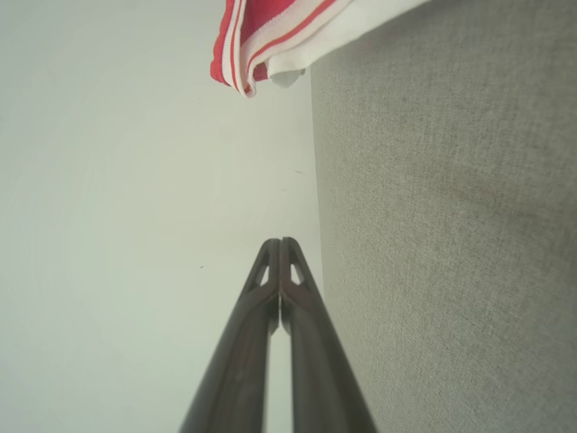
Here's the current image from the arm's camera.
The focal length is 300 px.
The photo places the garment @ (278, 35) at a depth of one hundred thirty-eight millimetres.
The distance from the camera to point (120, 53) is four hundred thirty-two millimetres.
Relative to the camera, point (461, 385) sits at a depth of one hundred seventy-four millimetres.
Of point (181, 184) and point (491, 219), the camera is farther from point (181, 184).
